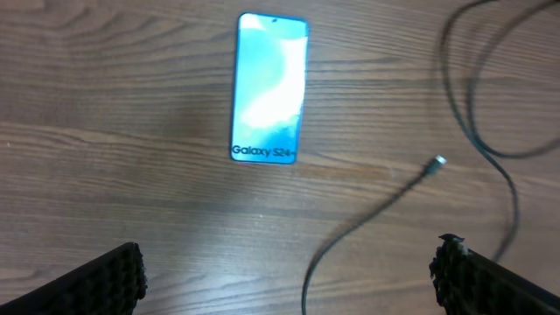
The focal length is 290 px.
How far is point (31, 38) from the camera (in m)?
0.28
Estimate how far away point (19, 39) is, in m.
0.28
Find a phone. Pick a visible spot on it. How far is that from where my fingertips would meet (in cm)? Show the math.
Where the fingertips would meet: pixel (278, 258), depth ≈ 9.5 cm
Phone: pixel (271, 65), depth ≈ 30.4 cm
Ahead = object depth - fingertip depth = 30.4 - 9.5 = 20.9 cm
Right of the fingertips ≈ -0.9 cm
Down from the fingertips ≈ -13.3 cm
Distance = sqrt(ahead^2 + right^2 + down^2) = sqrt(20.9^2 + (-0.9)^2 + (-13.3)^2) = 24.8 cm
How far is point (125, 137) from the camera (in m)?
0.30
